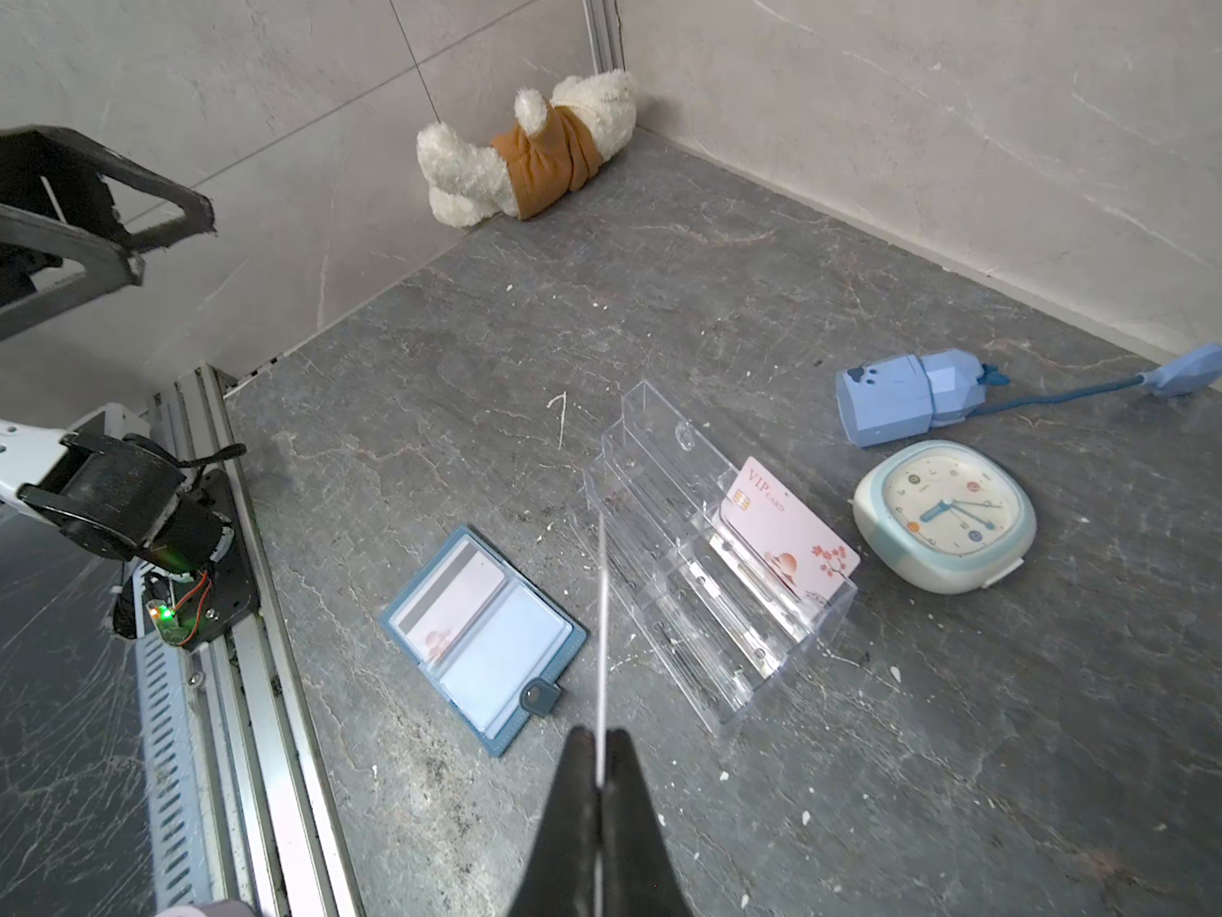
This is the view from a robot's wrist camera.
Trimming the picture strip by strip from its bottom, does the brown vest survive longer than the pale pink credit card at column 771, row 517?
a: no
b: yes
b
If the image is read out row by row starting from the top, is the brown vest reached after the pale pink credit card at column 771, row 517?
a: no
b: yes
a
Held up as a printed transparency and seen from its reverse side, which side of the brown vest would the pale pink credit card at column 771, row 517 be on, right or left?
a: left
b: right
a
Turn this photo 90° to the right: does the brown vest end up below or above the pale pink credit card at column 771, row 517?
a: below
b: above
b
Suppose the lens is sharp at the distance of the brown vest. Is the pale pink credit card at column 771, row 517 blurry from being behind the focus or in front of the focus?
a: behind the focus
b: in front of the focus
b
